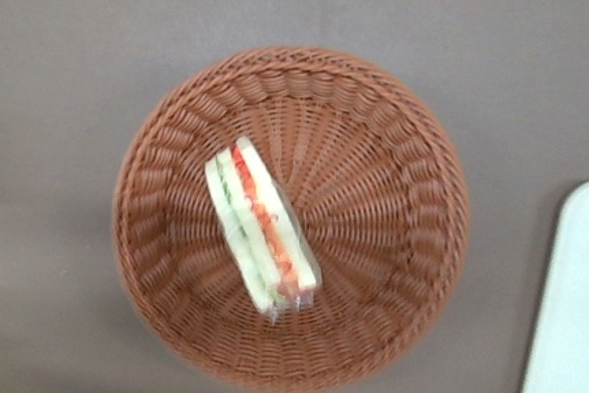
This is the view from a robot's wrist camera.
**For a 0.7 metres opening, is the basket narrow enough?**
yes

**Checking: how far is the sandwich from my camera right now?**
approximately 0.395 metres

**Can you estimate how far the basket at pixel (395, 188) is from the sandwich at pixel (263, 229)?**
approximately 0.145 metres

